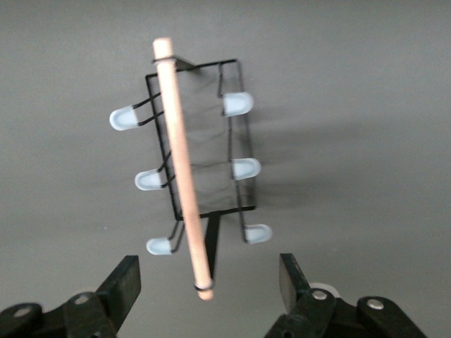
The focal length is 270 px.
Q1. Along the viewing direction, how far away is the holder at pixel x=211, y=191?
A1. 439 millimetres

